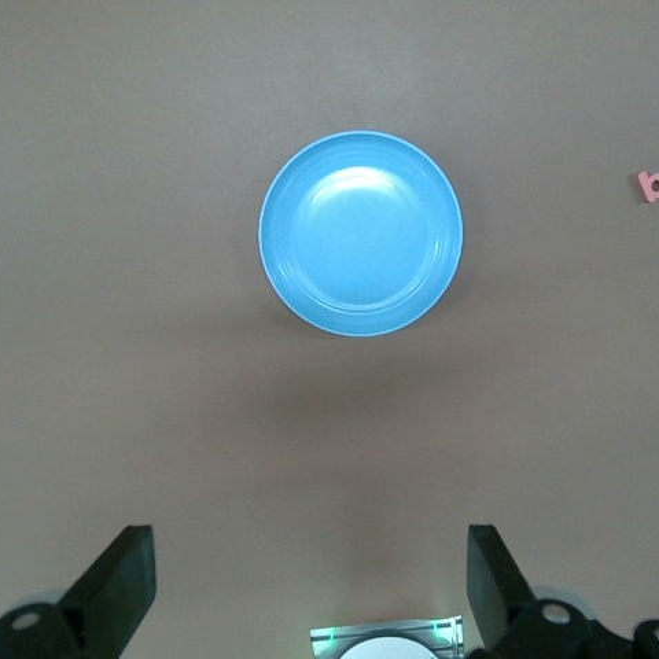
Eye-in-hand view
- How wide should I open the fingers to get around the blue plate (centimeters)? Digits only.
= 19.7
